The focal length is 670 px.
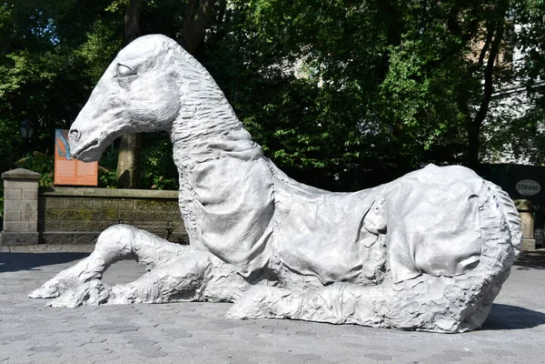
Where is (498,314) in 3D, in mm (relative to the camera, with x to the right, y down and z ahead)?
(1974, 1156, 5895)

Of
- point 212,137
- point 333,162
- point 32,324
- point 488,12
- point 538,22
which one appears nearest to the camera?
point 32,324

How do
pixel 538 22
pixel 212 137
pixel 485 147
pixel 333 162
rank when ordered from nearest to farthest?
pixel 212 137
pixel 538 22
pixel 333 162
pixel 485 147

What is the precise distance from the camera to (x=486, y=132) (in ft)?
74.3

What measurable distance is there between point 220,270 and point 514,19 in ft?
30.4

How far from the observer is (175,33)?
2127cm

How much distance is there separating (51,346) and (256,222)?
6.36 feet

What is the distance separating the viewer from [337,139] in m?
16.4

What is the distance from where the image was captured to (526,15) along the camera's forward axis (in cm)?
1138

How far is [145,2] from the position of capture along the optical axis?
1911cm

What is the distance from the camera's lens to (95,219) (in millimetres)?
14820

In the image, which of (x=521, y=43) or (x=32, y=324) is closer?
(x=32, y=324)

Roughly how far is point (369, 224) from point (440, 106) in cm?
858

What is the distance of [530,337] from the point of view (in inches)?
188

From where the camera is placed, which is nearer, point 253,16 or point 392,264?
point 392,264

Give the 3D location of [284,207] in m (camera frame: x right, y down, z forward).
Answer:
(0.10, 0.21, 5.38)

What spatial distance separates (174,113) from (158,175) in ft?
41.3

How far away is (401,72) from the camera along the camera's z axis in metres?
12.2

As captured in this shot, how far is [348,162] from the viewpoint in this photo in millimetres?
17766

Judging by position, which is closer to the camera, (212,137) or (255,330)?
(255,330)

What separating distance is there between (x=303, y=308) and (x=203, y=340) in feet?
3.20

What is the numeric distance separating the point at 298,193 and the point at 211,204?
0.71 m

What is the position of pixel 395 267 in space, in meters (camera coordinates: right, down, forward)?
(0.88, 0.60, 4.79)
